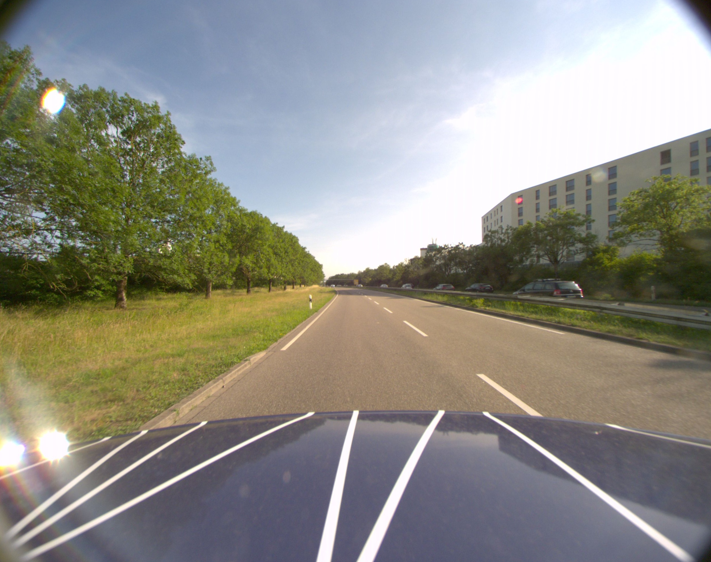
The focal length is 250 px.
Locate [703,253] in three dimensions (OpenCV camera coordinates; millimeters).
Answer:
(23369, -1848, 16891)

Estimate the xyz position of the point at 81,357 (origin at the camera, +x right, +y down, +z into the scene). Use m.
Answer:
(-6.92, 1.94, 6.38)

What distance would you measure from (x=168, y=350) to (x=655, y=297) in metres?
29.1

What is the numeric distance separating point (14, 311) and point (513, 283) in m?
46.1

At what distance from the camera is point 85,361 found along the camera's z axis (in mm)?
5997

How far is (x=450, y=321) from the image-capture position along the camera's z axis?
10.6 metres

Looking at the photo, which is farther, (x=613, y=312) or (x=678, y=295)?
(x=678, y=295)

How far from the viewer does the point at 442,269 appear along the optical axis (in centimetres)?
6183

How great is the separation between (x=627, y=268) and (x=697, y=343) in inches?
920

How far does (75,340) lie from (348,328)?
7883 mm

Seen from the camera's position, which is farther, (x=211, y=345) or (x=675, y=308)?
(x=675, y=308)

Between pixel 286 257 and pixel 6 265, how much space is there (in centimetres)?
2491

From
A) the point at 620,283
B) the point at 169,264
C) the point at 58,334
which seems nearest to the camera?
the point at 58,334

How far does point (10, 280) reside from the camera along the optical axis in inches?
654

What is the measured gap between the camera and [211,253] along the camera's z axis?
18398 mm

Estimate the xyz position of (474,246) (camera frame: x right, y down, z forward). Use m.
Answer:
(23.25, -6.76, 49.40)

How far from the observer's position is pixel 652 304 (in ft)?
52.1

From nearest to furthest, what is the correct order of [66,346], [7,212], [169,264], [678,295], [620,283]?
[66,346] → [7,212] → [169,264] → [678,295] → [620,283]

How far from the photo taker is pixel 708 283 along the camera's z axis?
1541cm

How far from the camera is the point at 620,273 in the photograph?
2175 cm

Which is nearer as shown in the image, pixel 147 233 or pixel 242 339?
pixel 242 339

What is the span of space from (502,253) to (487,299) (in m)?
29.5

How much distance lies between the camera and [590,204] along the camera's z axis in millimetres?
48667
